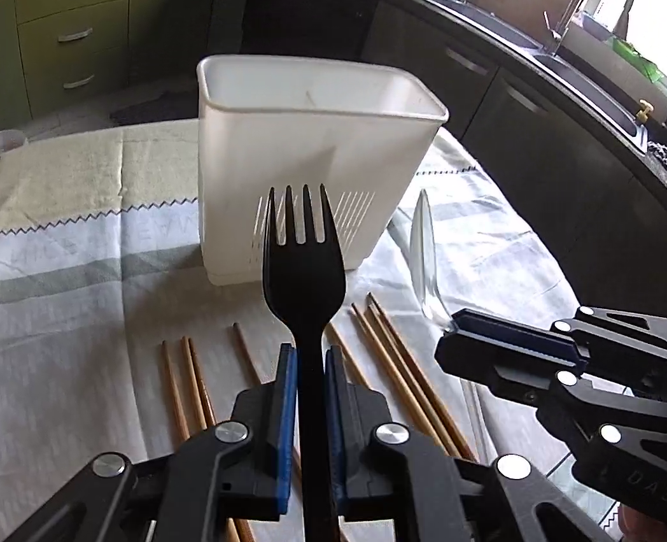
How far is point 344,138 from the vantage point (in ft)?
0.68

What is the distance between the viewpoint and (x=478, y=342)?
13.5 centimetres

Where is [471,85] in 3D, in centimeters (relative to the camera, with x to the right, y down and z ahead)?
(35.4, -46.2, 86.7)

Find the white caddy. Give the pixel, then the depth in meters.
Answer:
[247, 150], 0.192 meters

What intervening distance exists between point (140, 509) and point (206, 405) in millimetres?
184

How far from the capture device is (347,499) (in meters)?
0.07

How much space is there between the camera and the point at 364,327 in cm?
30.6

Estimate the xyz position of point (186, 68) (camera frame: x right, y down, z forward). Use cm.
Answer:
(-69.6, -97.4, 160.7)

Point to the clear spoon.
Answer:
(423,259)

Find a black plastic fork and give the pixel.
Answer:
[303,278]

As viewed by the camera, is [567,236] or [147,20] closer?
[567,236]

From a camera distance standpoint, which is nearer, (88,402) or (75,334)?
(88,402)

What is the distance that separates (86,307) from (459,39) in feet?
3.19

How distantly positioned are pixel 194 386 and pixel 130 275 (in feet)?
0.34

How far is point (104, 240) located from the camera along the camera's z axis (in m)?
0.29

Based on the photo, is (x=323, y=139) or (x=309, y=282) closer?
(x=309, y=282)

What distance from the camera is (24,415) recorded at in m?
0.19

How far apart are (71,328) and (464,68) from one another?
980mm

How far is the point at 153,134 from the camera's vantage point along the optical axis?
38.0 cm

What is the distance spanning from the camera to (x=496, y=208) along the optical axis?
0.46 m
